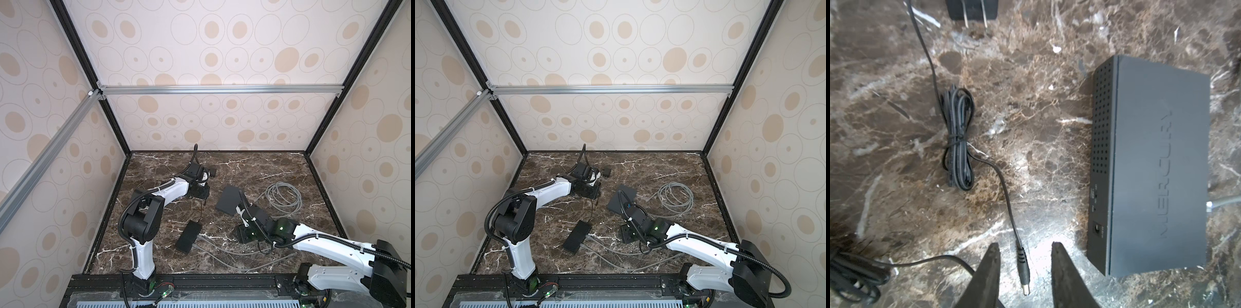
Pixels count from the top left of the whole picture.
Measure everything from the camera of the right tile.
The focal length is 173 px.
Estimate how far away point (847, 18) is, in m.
0.114
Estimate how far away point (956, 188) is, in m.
0.129
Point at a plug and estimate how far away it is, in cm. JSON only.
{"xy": [1022, 266], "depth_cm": 13.4}
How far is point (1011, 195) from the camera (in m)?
0.138
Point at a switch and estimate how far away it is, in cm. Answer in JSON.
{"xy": [1155, 165], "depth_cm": 14.0}
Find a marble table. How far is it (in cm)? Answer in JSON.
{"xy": [861, 120], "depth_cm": 11.6}
